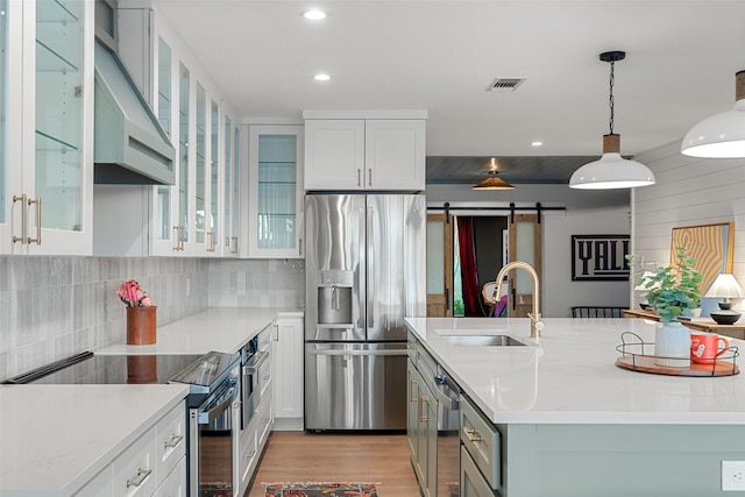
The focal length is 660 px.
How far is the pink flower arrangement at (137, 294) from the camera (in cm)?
304.9
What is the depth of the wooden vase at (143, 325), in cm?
310.0
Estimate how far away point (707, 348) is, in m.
2.332
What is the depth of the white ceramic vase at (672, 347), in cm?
232.6
